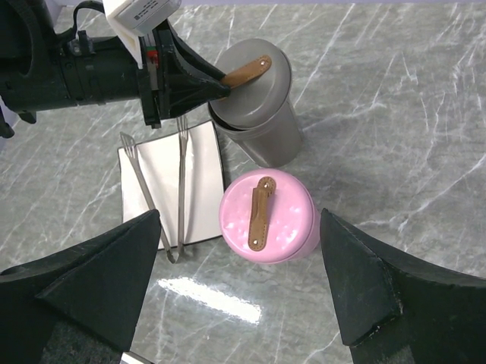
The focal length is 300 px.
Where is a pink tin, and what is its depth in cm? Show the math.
Pixel: (292, 218)
Edges: (269, 169), (269, 263)
Size in the image = 263 - 169 = 94 px
Physical size ≈ 10.4 cm
Depth = focal length * physical size / size in the image = 300 * 10.4 / 94 = 33.2 cm
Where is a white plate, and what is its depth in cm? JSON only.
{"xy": [157, 155], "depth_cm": 58.2}
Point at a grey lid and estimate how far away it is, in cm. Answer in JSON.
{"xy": [254, 101], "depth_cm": 35.3}
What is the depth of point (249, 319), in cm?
46.6
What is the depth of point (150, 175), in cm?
57.9
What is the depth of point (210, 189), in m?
0.526
